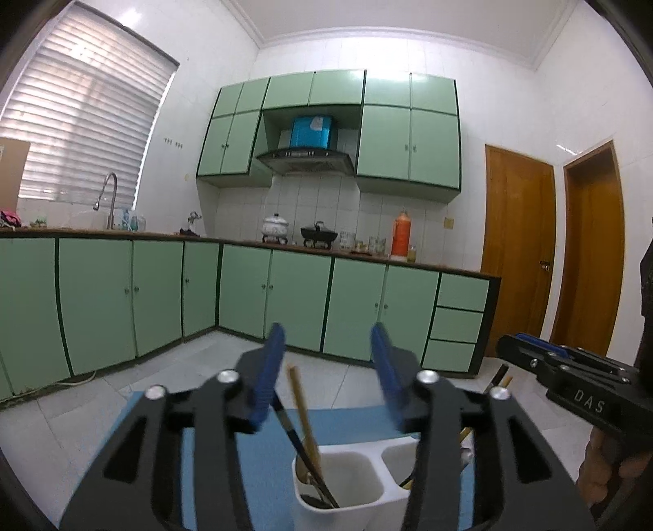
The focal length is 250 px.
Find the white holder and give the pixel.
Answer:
(359, 485)

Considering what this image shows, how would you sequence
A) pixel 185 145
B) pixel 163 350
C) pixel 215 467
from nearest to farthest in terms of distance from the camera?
1. pixel 215 467
2. pixel 163 350
3. pixel 185 145

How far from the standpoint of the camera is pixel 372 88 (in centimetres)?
166.5

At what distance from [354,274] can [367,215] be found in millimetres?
740

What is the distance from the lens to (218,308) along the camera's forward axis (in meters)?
1.98

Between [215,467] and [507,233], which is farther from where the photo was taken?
[507,233]

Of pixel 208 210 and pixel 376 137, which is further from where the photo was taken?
pixel 208 210

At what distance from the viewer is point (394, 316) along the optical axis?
5.367 ft

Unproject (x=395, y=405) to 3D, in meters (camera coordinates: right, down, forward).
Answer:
(0.023, 0.046, 0.074)

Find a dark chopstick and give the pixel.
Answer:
(304, 453)

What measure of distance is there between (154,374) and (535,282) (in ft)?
10.36

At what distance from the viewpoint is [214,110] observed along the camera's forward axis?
6.678 ft

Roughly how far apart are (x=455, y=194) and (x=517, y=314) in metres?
1.35

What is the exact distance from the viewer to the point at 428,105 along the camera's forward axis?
156.7 centimetres

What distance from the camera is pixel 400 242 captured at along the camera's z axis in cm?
166.6

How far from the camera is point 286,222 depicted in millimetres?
2076

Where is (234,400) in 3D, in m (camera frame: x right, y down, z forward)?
(-0.031, 0.044, 0.072)

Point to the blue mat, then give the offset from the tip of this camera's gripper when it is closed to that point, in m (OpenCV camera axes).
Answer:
(253, 449), offset (-0.111, 0.233, 0.159)

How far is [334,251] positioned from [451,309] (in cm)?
90.2

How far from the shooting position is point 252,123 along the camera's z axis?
193.1cm
